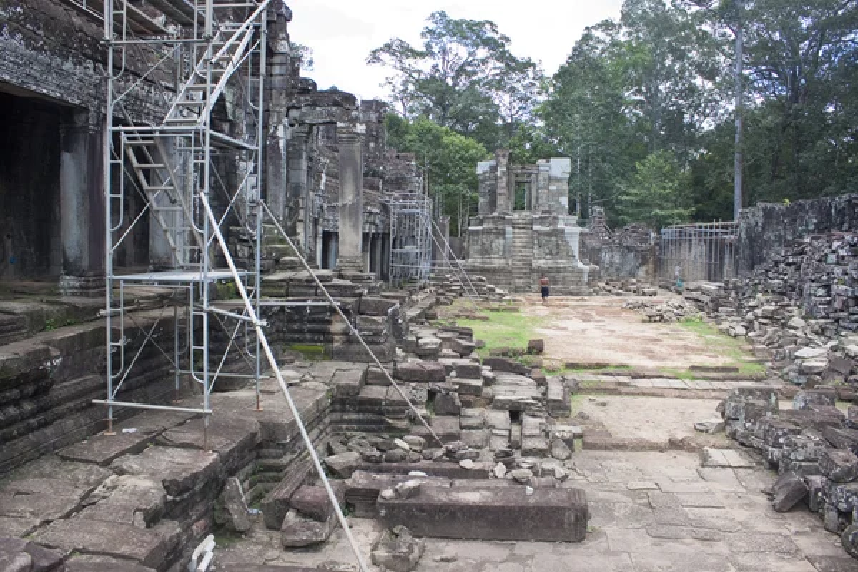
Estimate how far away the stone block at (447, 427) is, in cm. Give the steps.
Opposite edges: (432, 429), (460, 429)
Actual size ~ 30.0 cm
Size in the image = 460 - 432 = 28 px
Focal length ~ 690 px
Distance from the camera = focal length * actual size / size in the image = 690 * 30.0 / 28 = 739.3 cm
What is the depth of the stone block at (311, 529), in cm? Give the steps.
Opposite edges: (279, 530), (333, 530)
Actual size ~ 35.8 cm
Size in the image = 333 - 279 = 54 px
Distance from the camera = focal length * actual size / size in the image = 690 * 35.8 / 54 = 457.4 cm
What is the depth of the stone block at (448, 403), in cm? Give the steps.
Opposite edges: (432, 403), (461, 403)
Actual size ~ 31.4 cm
Size in the image = 461 - 432 = 29 px
Distance from the camera = focal length * actual size / size in the image = 690 * 31.4 / 29 = 747.1 cm
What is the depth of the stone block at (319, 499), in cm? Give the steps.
Opposite edges: (289, 500), (343, 500)
Actual size ~ 36.4 cm
Size in the image = 343 - 289 = 54 px
Distance from the camera = focal length * actual size / size in the image = 690 * 36.4 / 54 = 465.1 cm
